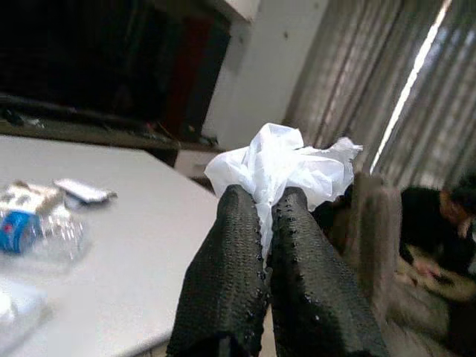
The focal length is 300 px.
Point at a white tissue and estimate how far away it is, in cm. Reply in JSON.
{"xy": [277, 163], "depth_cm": 10.1}
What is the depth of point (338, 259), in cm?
6.5
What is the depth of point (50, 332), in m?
0.28
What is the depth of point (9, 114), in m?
1.18
